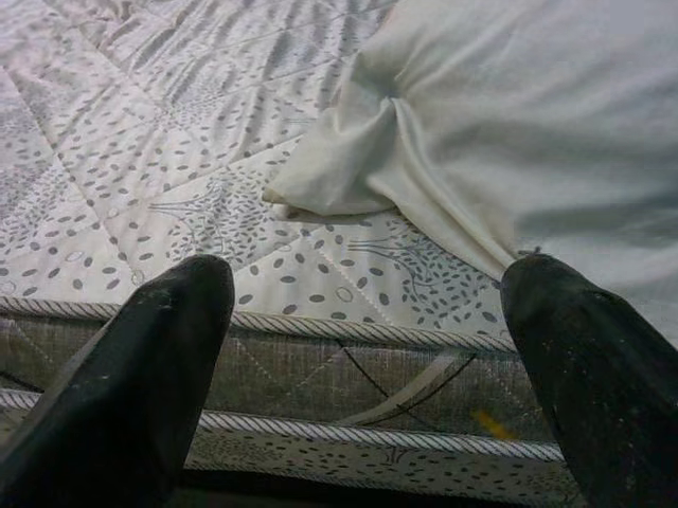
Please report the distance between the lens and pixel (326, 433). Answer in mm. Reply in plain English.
The depth is 261 mm.
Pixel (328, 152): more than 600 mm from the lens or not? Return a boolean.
false
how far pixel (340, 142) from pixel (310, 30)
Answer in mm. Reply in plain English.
approx 314 mm
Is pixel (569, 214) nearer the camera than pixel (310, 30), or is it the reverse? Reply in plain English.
Pixel (569, 214), by the look of it.
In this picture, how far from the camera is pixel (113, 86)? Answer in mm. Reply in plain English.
Estimated at 430 mm.
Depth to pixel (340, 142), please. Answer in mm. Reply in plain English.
282 mm from the camera.
